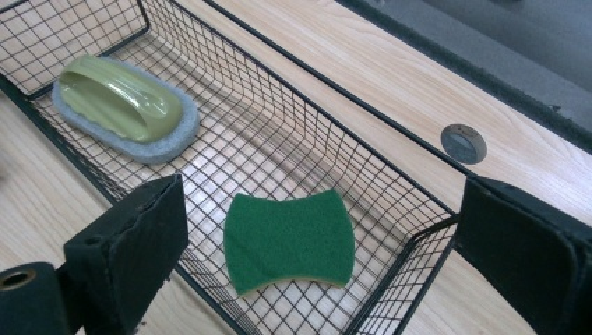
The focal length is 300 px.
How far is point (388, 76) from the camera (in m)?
0.349
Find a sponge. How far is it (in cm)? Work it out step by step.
Location: (291, 242)
Edge pixels: (223, 246), (354, 235)
Size in pixels = √((354 − 223)² + (246 − 235)²) = 131 px
Actual size ≈ 10.0 cm
Distance from the camera = focal length × actual size ÷ size in pixels = 300 × 10.0 ÷ 131 = 22.9 cm
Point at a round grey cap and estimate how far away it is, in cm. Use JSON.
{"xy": [464, 143], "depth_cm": 32.6}
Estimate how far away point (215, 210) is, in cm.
26.4
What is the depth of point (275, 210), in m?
0.240
